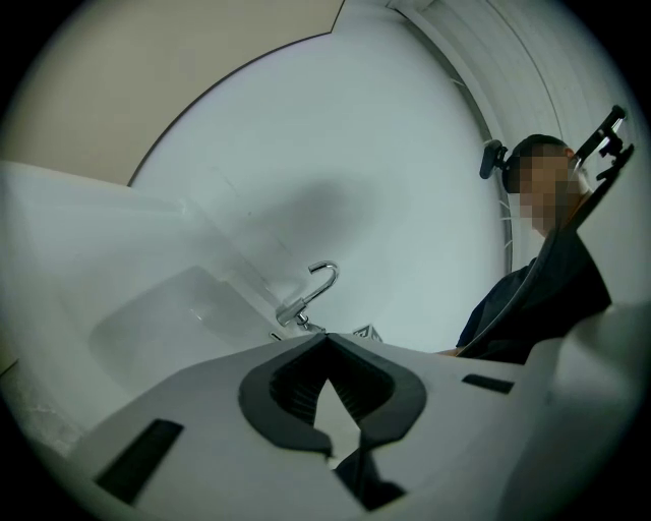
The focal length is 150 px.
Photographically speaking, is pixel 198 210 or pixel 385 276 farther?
pixel 385 276

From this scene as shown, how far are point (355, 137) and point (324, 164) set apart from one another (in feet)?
0.584

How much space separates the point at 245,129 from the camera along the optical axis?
38.7 cm

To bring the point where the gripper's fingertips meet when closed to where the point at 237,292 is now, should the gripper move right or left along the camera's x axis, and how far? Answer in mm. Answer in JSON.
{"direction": "left", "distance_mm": 249}

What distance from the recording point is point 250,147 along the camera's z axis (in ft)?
1.337

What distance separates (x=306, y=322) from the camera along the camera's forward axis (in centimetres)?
53.5

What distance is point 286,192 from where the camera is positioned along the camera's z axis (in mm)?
474

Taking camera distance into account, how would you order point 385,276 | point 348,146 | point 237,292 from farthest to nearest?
point 385,276, point 348,146, point 237,292

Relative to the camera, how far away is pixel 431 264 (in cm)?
72.5

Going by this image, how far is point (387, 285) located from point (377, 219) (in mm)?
294

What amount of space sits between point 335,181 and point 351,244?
0.238 m

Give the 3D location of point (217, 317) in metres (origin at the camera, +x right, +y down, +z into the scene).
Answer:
(-0.298, 0.159, 0.355)

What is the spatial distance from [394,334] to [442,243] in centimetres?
56.5

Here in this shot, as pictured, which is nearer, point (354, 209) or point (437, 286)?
point (354, 209)

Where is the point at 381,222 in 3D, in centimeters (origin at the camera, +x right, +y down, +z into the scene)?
(22.6, -15.3, 59.2)

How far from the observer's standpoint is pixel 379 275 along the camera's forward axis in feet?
2.087

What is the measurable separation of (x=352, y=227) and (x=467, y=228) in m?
0.870

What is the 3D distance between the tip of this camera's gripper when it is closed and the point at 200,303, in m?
0.409

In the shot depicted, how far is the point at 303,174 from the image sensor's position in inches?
18.69

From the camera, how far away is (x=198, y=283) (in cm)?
32.5

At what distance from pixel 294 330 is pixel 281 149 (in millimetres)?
621

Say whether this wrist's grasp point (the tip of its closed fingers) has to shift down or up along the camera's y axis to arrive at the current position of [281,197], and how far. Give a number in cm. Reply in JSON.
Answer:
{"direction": "up", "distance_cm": 25.7}

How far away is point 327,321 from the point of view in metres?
0.597

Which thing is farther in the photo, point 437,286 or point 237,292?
point 437,286

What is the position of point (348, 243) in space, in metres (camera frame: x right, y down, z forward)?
(0.084, -0.061, 0.568)

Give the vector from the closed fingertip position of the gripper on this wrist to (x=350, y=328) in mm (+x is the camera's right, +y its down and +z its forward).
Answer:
(99, 246, 529)

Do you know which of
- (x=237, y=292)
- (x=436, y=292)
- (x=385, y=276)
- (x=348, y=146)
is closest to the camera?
(x=237, y=292)
